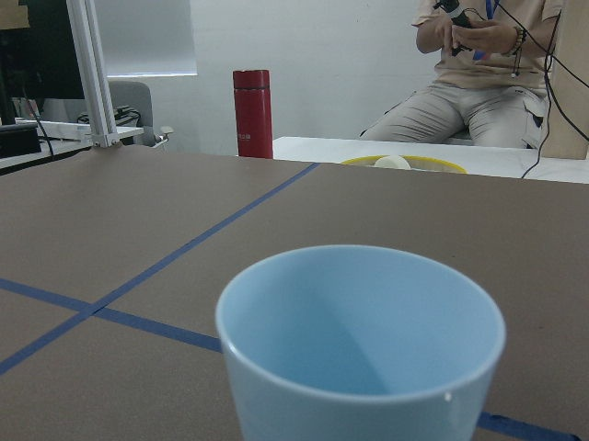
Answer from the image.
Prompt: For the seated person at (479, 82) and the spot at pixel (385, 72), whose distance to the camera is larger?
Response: the spot at pixel (385, 72)

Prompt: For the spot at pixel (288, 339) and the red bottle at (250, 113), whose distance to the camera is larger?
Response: the red bottle at (250, 113)

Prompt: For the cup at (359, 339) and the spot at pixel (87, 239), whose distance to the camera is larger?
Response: the spot at pixel (87, 239)

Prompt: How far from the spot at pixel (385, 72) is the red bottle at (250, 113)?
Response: approx. 179.8 cm

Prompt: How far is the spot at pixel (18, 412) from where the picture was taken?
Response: approx. 20.0 cm

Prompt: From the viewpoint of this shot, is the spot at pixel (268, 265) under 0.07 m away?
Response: no

